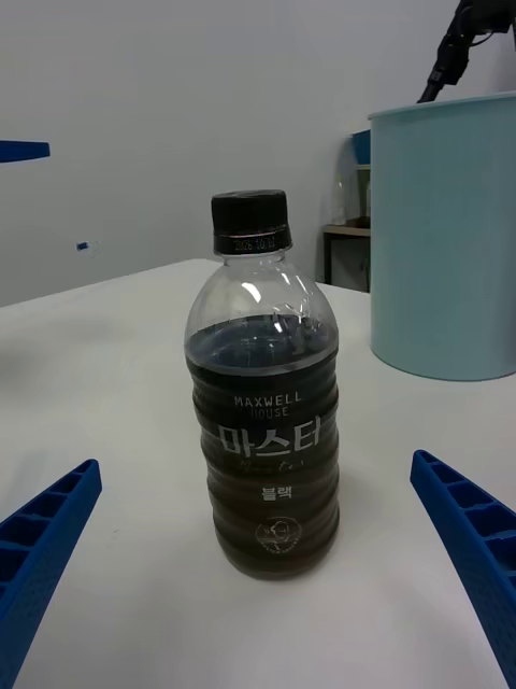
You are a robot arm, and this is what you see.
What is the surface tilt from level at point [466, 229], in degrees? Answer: 87
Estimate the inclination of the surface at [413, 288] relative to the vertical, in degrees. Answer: 2
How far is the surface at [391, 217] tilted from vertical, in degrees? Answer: 1
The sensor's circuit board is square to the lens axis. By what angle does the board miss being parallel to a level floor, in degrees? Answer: 66
